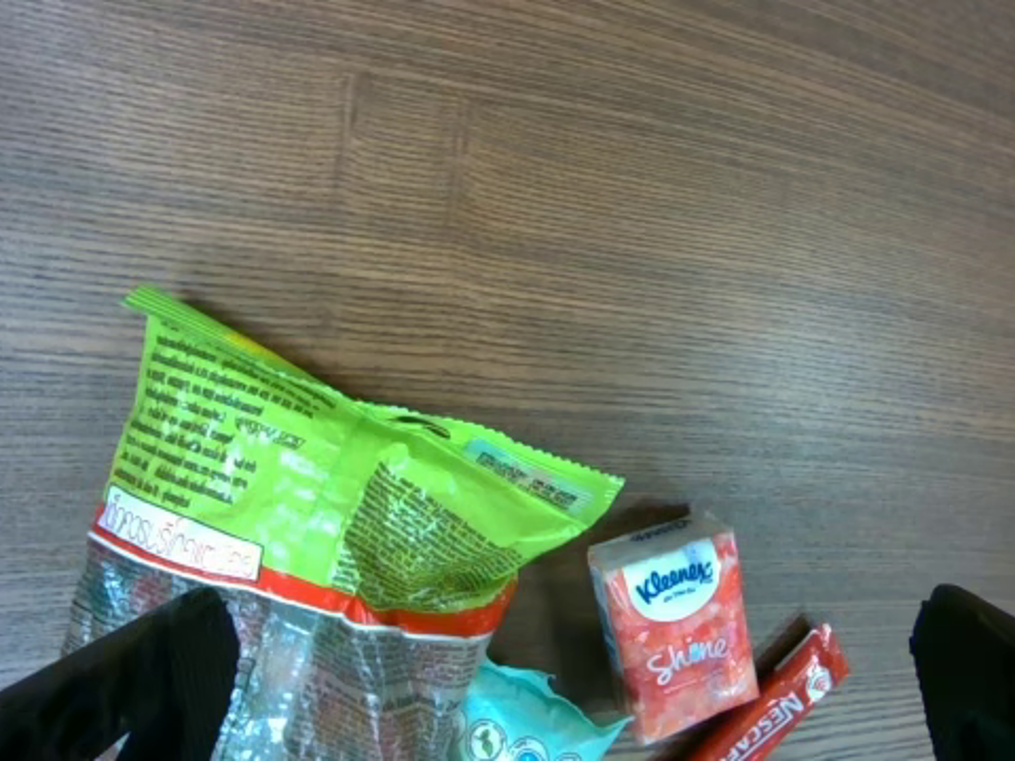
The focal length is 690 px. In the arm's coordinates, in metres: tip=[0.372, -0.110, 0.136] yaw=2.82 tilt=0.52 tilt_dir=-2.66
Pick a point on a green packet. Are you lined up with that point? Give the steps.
Green packet: pixel (358, 508)
Spot straight below the gripper: (434, 466)
Gap right in the image ≈ -0.022 m
Gap up in the image ≈ -0.009 m
Image right, in the arm's axes = (cos(yaw), sin(yaw)) = (cos(2.82), sin(2.82)) = (-0.949, 0.316)
Image up, in the arm's axes = (-sin(yaw), cos(yaw)) = (-0.316, -0.949)
Move = gap right × image right + gap up × image up = -0.022 × (-0.949, 0.316) + (-0.009) × (-0.316, -0.949) = (0.024, 0.002) m
New position = tip + move = (0.372, -0.110) + (0.024, 0.002) = (0.396, -0.108) m
Length of the move = √(0.024² + 0.002²) = 0.024 m
Lined up (within 0.02 m)? 0.024 ≥ 0.02, so no
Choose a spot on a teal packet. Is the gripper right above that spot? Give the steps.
Teal packet: pixel (523, 726)
Spot straight below the gripper: (434, 466)
Gap right in the image ≈ 0.030 m
Gap up in the image ≈ -0.094 m
Image right, in the arm's axes = (cos(yaw), sin(yaw)) = (cos(2.82), sin(2.82)) = (-0.949, 0.316)
Image up, in the arm's axes = (-sin(yaw), cos(yaw)) = (-0.316, -0.949)
Move = gap right × image right + gap up × image up = 0.030 × (-0.949, 0.316) + (-0.094) × (-0.316, -0.949) = (0.001, 0.099) m
New position = tip + move = (0.372, -0.110) + (0.001, 0.099) = (0.373, -0.011) m
Length of the move = √(0.001² + 0.099²) = 0.099 m
Lined up (within 0.02 m)? 0.099 ≥ 0.02, so no
